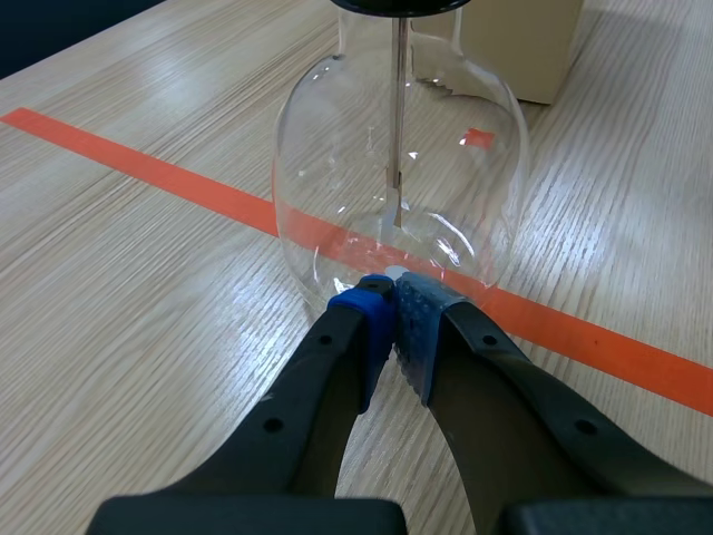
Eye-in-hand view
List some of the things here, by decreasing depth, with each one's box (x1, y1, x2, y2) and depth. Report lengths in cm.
cardboard box: [412, 0, 584, 104], 26.0 cm
orange tape strip: [0, 108, 713, 416], 15.9 cm

